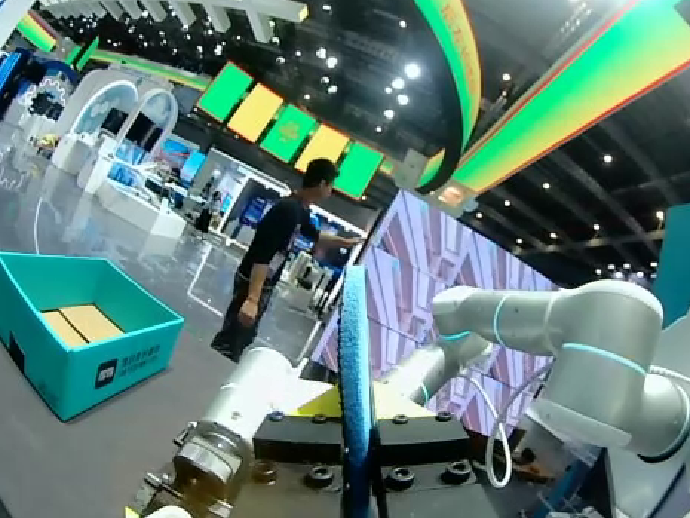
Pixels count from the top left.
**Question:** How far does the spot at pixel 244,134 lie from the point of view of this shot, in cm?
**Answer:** I'd say 675.9 centimeters.

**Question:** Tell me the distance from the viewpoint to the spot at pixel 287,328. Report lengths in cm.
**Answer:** Maybe 446.3 centimeters.

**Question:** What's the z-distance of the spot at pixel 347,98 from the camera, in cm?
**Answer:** Somewhere near 661.7 centimeters.

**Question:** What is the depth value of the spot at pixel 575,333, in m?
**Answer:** Roughly 0.271 meters from the viewpoint.

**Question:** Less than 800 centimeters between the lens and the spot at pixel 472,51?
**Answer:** yes

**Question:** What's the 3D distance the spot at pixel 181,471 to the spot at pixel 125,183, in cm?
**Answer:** Roughly 580.0 centimeters.

